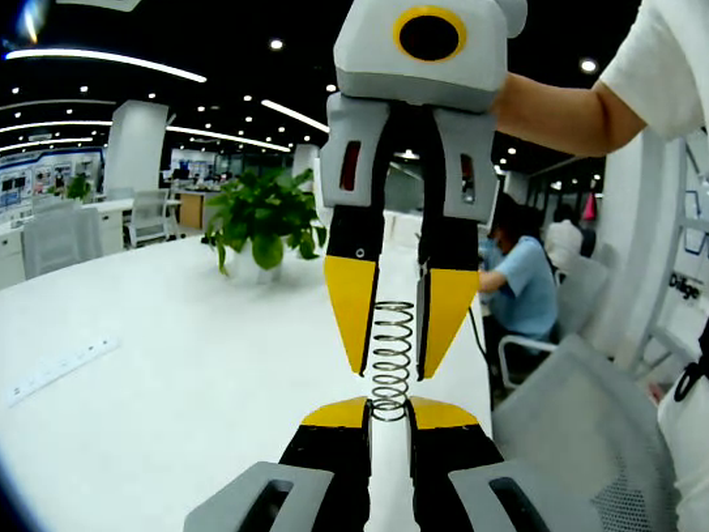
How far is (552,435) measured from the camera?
0.202 meters

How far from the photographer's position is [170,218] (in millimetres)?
2642

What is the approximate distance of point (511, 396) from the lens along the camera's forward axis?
0.310 metres

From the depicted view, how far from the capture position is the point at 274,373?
0.376 meters

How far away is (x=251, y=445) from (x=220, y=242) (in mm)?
547

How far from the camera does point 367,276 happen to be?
0.109 m

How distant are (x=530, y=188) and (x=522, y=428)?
6510mm

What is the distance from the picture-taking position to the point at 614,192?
5.470ft

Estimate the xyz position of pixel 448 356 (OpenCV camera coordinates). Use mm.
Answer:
(170, 166, 468)

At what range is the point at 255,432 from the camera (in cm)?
26.3

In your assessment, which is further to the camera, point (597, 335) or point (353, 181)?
point (597, 335)

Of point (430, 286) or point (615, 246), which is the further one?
point (615, 246)

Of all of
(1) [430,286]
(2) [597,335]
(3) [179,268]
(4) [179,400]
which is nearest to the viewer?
(1) [430,286]

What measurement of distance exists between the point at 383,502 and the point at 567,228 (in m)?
2.547

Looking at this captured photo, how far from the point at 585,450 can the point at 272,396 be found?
1.235ft

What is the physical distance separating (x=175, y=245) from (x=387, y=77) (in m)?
1.120

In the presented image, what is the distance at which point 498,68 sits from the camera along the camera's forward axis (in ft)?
0.284

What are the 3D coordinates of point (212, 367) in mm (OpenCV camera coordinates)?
(-216, 149, 354)

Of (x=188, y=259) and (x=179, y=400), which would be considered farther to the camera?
(x=188, y=259)

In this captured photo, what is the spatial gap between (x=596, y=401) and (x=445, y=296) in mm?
259

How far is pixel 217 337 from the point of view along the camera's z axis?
43.2cm

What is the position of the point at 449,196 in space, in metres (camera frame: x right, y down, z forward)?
(0.040, -0.030, 0.110)

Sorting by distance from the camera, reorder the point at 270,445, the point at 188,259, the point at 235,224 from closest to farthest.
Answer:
the point at 270,445 < the point at 235,224 < the point at 188,259
